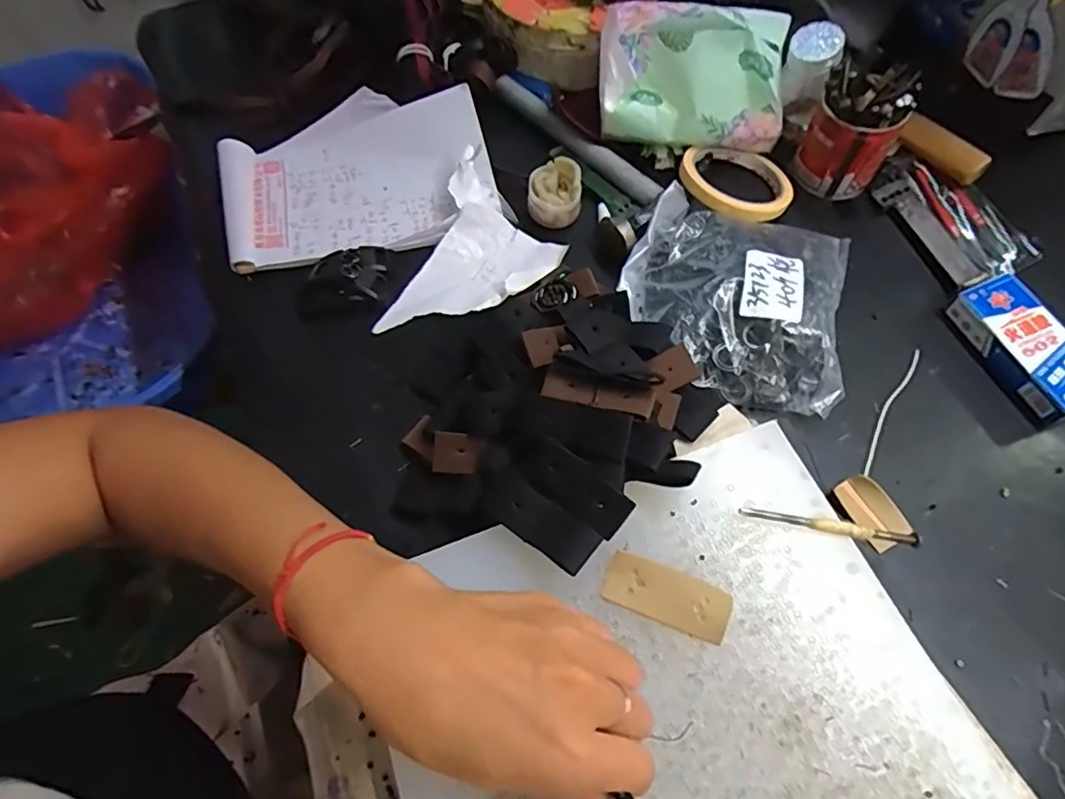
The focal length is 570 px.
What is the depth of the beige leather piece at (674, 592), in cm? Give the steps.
Endpoints: (605, 569), (728, 622)
True size ≈ 6.9 cm
Size in the image = √((728 - 605)² + (622 - 569)²) = 134 px
Depth = focal length × true size / size in the image = 570 × 6.9 / 134 = 29.4 cm
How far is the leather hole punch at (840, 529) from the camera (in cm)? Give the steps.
Endpoints: (738, 511), (920, 542)
True size ≈ 9.9 cm
Size in the image = √((920 - 738)² + (542 - 511)²) = 185 px
Depth = focal length × true size / size in the image = 570 × 9.9 / 185 = 30.5 cm
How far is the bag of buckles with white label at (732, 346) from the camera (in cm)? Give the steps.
Endpoints: (617, 284), (839, 358)
True size ≈ 17.0 cm
Size in the image = √((839 - 617)² + (358 - 284)²) = 234 px
Depth = focal length × true size / size in the image = 570 × 17.0 / 234 = 41.4 cm
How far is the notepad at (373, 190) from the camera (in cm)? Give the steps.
Endpoints: (221, 197), (489, 156)
True size ≈ 22.4 cm
Size in the image = √((489 - 221)² + (197 - 156)²) = 271 px
Depth = focal length × true size / size in the image = 570 × 22.4 / 271 = 47.1 cm
